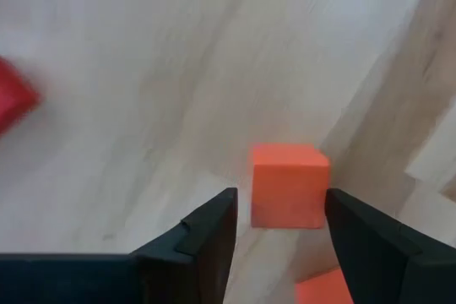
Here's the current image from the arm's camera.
- How big is the gap between the gripper tips and the orange-red block located at [287, 186]?
- 9 mm
